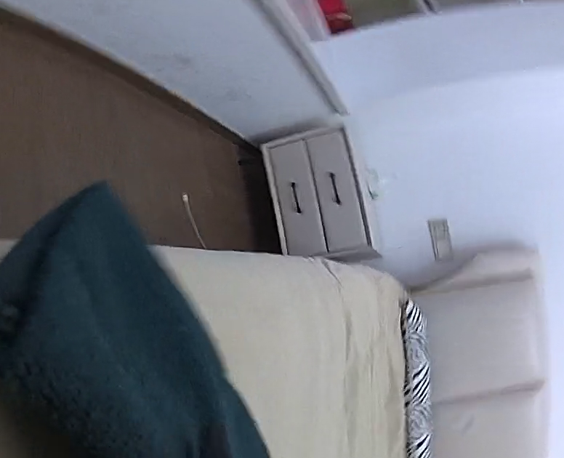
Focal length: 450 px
> How much farther than the point at (x=177, y=153) is the point at (x=411, y=115) from the camera in centimeters? Round it. Say it as you would aloud.
Forty-five centimetres
> How far does the point at (x=131, y=110) lie from the point of view of this shot in centimeters? Round it. Say it as you would aloud.
One hundred twelve centimetres
> What's farther from the viewpoint: the point at (x=461, y=38) or the point at (x=304, y=75)?
The point at (x=461, y=38)
